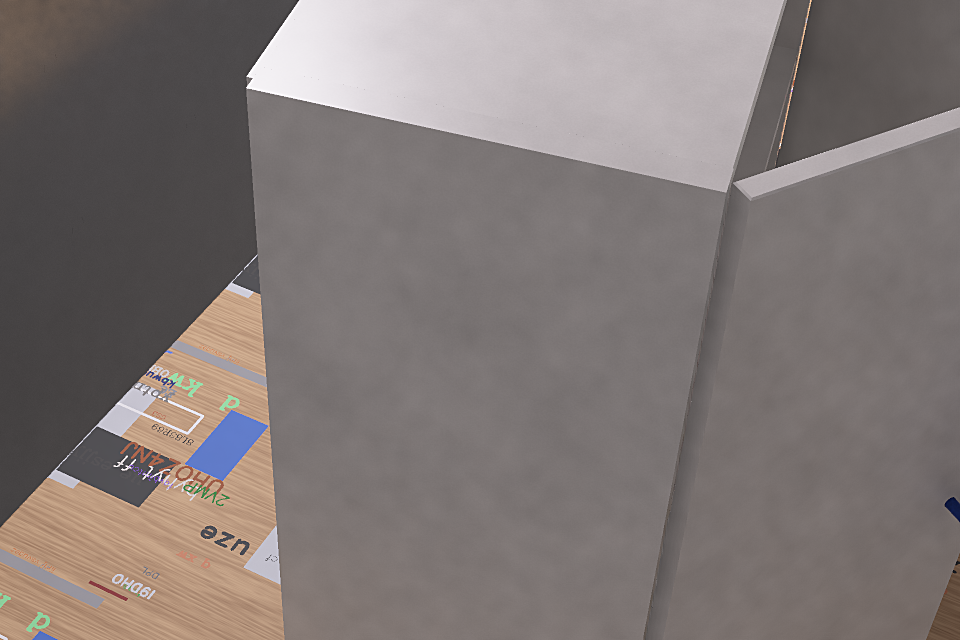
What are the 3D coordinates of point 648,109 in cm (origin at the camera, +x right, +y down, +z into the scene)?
(7.8, -9.7, 76.6)

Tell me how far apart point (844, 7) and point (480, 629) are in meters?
0.510

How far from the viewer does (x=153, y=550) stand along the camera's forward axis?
1187 mm

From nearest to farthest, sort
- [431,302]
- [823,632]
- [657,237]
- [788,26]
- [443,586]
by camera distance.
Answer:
1. [657,237]
2. [431,302]
3. [443,586]
4. [823,632]
5. [788,26]

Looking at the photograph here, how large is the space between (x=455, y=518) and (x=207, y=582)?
30.6 centimetres

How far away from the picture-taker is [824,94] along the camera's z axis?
48.12 inches

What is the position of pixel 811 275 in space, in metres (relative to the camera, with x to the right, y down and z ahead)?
(0.156, -0.021, 0.783)

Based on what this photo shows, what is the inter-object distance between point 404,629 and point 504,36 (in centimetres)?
39.6

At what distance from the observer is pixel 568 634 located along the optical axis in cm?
97.3

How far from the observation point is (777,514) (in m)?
0.919

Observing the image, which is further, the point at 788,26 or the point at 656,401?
the point at 788,26

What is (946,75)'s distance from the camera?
1097mm

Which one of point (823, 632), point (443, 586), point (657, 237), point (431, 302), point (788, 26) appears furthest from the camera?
point (788, 26)

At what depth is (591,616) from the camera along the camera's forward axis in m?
0.955

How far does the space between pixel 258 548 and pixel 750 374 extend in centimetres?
49.8

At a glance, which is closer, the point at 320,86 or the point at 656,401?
the point at 320,86

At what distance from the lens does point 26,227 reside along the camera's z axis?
1448 mm

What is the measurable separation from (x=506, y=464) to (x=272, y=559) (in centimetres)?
35.3

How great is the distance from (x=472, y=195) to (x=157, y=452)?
56.5 cm

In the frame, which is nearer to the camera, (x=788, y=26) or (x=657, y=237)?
(x=657, y=237)

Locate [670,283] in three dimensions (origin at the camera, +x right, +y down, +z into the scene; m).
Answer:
(0.088, -0.017, 0.768)

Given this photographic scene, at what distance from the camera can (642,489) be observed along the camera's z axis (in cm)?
86.9

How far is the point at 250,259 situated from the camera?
6.117 feet
